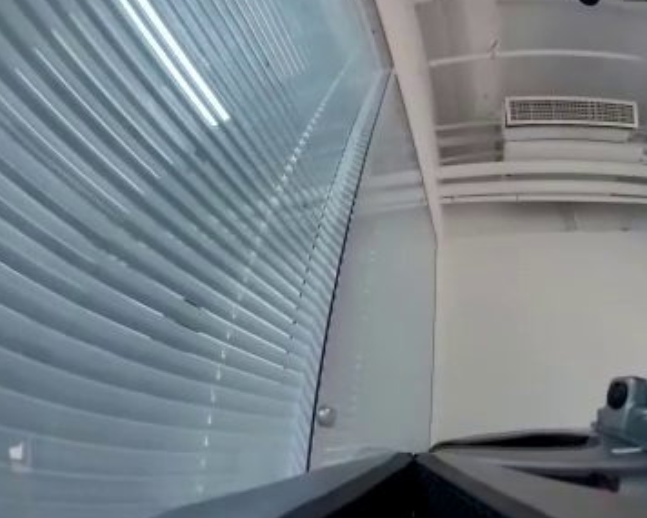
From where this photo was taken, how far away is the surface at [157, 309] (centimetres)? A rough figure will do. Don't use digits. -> Twenty-three centimetres
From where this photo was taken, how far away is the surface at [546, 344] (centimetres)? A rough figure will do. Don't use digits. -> One hundred twenty-seven centimetres
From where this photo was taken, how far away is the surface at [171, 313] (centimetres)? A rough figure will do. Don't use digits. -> Twenty-four centimetres
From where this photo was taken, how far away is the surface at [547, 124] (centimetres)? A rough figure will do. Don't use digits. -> One hundred thirty-one centimetres
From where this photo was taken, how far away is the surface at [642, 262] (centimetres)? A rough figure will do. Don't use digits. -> One hundred nineteen centimetres
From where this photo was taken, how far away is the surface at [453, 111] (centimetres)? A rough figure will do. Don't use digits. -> One hundred eighty-nine centimetres
